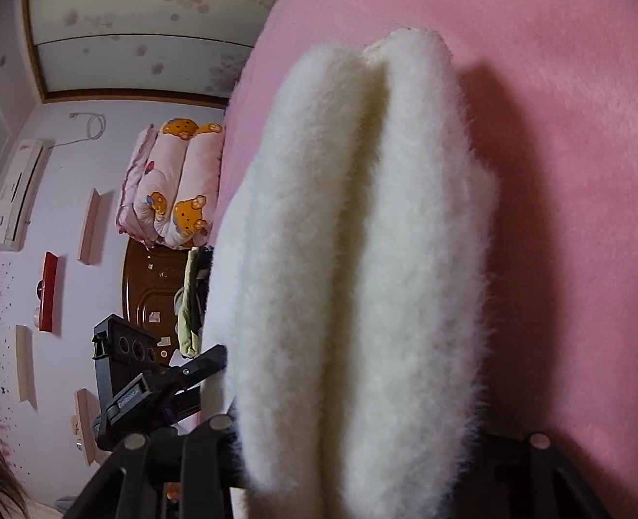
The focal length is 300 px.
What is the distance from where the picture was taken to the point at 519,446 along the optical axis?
59 millimetres

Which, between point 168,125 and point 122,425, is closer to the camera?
point 122,425

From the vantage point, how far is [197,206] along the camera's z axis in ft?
4.310

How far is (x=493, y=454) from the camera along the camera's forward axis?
0.187 ft

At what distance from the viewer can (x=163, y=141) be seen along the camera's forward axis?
1380 mm

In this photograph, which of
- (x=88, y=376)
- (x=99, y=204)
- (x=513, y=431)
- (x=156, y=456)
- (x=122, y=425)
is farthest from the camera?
(x=99, y=204)

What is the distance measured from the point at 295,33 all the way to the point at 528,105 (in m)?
0.566

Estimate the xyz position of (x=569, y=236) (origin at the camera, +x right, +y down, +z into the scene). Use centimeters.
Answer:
(8.8, -1.1, 7.8)

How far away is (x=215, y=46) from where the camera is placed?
1.680 metres

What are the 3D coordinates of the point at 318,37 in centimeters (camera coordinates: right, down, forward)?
(-0.6, -32.2, 34.7)

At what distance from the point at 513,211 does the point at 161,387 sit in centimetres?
25.4

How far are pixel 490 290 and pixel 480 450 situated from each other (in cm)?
6.8

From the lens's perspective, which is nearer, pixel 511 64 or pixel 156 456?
pixel 156 456

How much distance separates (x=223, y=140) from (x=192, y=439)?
64.03 inches

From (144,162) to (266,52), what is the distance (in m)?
0.970

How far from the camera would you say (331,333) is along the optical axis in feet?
0.250

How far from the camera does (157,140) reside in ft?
4.564

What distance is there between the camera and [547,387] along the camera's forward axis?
7.7 cm

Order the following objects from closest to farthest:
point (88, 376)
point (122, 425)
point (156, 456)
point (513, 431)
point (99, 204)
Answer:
point (156, 456) < point (513, 431) < point (122, 425) < point (88, 376) < point (99, 204)

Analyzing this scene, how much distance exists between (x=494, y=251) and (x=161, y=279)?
6.148ft

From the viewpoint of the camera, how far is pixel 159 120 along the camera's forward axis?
2.046 meters

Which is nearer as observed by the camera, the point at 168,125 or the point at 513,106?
the point at 513,106

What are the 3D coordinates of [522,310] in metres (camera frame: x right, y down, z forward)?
(0.077, 0.018, 0.094)
